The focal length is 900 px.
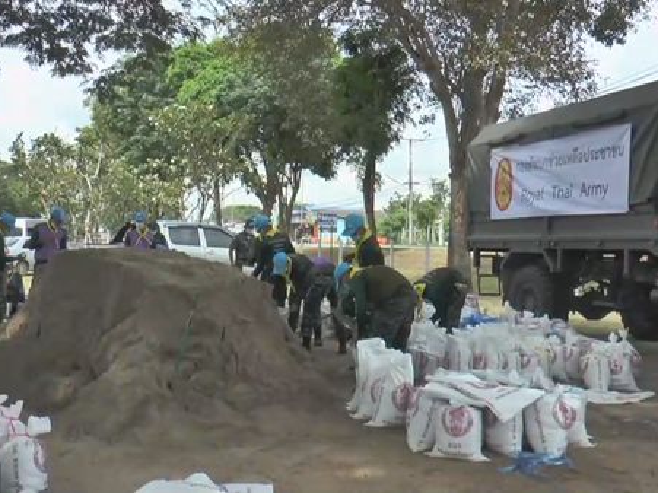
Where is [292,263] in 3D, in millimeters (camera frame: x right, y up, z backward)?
(-416, -191, -10242)

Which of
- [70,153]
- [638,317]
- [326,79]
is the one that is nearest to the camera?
[638,317]

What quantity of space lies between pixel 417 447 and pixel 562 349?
282 centimetres

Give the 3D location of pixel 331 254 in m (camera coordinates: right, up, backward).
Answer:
(0.09, -0.25, -28.61)

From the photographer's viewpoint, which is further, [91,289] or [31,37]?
[31,37]

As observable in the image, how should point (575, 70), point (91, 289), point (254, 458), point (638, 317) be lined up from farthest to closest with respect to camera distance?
point (575, 70) → point (638, 317) → point (91, 289) → point (254, 458)

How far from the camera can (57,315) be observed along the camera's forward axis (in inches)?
278

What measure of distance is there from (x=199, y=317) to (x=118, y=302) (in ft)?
2.07

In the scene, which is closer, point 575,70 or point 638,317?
point 638,317

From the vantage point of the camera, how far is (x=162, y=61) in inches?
516

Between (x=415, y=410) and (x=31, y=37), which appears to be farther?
(x=31, y=37)

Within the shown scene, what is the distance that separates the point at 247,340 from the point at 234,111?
2398cm

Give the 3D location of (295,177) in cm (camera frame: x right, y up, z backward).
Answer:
(-114, 234, -3043)

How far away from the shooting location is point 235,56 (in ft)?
61.6

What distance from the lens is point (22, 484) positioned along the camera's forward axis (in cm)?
396

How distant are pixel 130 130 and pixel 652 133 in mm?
30270

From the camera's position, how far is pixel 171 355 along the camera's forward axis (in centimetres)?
643

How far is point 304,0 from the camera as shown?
15.9m

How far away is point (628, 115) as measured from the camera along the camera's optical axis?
29.6 feet

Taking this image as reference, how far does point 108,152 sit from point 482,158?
98.6 ft

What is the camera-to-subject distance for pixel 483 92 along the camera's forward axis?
1624 cm

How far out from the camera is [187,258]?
24.7ft

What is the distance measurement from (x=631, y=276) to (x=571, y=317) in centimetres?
576
